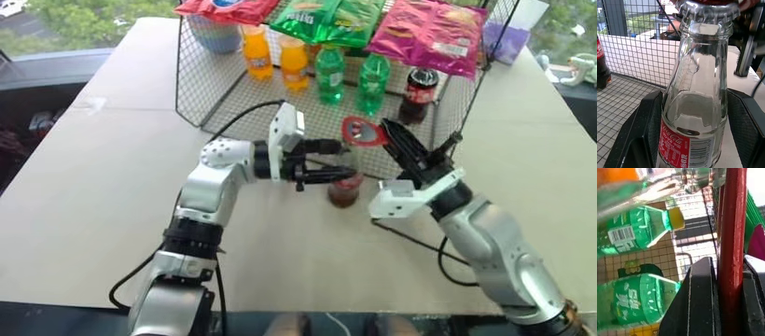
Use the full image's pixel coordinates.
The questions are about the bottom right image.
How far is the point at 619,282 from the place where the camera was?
349mm

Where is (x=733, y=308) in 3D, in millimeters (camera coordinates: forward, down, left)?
(70, 15, -14)

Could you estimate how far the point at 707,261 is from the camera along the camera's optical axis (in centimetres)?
8.5

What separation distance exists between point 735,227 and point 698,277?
18mm

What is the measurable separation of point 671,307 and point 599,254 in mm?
324

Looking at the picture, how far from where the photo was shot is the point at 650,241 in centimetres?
35.9

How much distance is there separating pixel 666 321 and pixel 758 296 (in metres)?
0.025

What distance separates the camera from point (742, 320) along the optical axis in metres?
0.067

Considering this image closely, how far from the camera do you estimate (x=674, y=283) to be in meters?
0.351

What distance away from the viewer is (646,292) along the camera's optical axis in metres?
0.327

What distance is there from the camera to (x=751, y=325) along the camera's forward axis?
0.062 meters

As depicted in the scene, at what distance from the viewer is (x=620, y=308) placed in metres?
0.332

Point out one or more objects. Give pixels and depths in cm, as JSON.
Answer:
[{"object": "opener", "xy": [732, 214], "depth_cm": 7.2}]

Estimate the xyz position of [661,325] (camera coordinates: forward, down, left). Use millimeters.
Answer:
(67, 18, 5)
